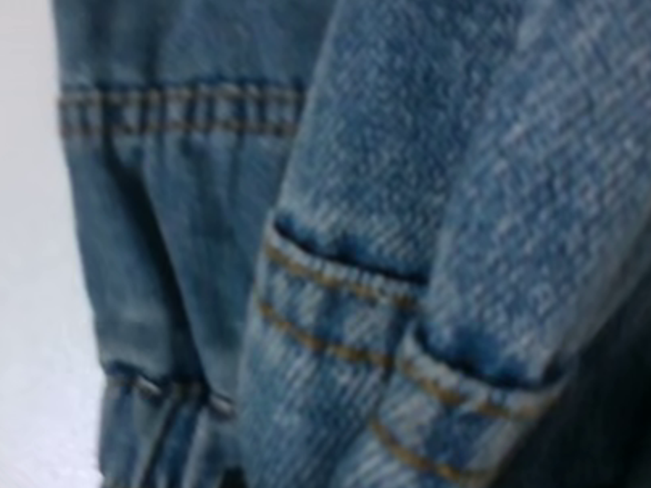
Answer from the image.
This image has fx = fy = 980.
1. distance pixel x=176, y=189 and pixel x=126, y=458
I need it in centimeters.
Approximately 5.8 cm
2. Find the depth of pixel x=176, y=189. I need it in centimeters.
Approximately 19.9 cm
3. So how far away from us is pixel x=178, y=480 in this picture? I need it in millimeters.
Approximately 200 mm
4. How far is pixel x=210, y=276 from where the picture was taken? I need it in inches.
Approximately 7.8 in
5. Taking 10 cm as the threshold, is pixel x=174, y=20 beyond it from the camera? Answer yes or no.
Yes
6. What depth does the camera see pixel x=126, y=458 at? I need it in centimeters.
Approximately 20.4 cm
